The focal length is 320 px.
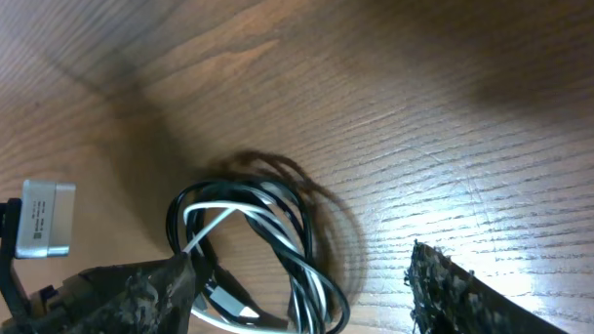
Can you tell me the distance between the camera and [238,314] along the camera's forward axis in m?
0.24

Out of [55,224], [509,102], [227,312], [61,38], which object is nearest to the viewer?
[509,102]

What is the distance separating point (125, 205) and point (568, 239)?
31.2 centimetres

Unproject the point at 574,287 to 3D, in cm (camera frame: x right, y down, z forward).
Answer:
(12.1, 5.2, 13.7)

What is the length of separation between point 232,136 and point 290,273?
9.4 centimetres

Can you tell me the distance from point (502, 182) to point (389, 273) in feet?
0.25

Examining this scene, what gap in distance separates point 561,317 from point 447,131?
9.9 cm

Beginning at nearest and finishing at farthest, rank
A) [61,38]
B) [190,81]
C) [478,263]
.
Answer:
1. [478,263]
2. [190,81]
3. [61,38]

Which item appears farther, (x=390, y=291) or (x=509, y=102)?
(x=390, y=291)

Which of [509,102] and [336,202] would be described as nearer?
[509,102]

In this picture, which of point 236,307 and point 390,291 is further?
point 236,307

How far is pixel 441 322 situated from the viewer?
7.6cm

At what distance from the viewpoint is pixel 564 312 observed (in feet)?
0.47

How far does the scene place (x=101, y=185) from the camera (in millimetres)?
296

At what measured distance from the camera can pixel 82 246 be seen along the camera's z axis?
0.35m

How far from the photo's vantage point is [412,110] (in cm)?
14.9

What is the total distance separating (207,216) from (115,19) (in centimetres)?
15.8

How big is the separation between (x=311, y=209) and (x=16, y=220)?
0.16m

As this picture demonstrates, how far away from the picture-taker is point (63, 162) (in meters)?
0.32

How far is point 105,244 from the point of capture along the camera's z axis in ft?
1.07

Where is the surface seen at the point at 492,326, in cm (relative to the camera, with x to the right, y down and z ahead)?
(3.5, 2.9, 5.6)

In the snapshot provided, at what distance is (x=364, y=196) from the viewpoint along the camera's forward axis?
0.566 ft

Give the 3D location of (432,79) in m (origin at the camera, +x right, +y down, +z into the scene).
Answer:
(0.060, -0.039, 0.141)
